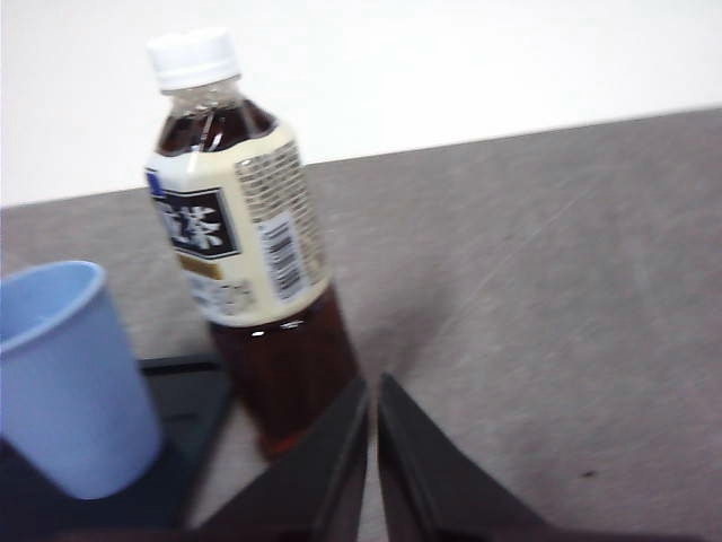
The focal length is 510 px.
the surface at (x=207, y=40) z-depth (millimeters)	172
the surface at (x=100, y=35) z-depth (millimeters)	658
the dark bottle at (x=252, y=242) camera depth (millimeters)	185
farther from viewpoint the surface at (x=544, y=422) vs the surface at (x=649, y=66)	surface at (x=649, y=66)
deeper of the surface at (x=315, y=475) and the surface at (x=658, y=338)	surface at (x=658, y=338)
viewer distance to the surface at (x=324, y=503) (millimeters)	72
